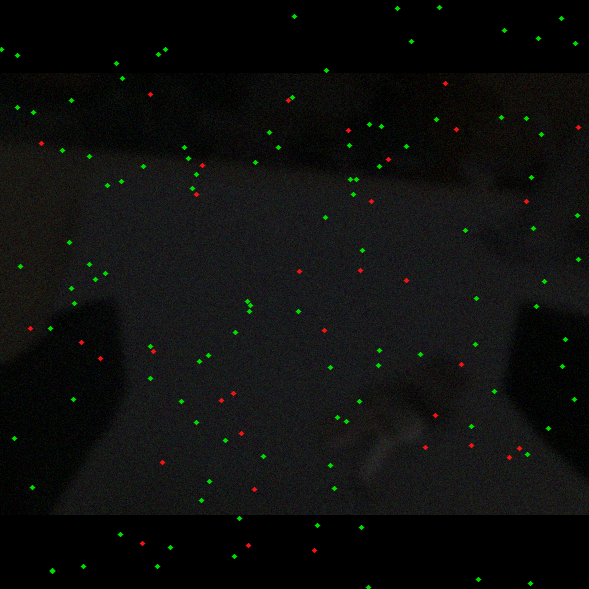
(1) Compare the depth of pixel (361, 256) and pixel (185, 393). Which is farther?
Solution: pixel (361, 256)
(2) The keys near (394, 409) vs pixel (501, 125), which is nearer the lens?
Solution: the keys near (394, 409)
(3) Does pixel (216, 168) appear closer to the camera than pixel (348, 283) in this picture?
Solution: no
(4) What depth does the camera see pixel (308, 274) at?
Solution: around 28.4 centimetres
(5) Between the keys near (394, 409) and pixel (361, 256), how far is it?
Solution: around 14.2 centimetres
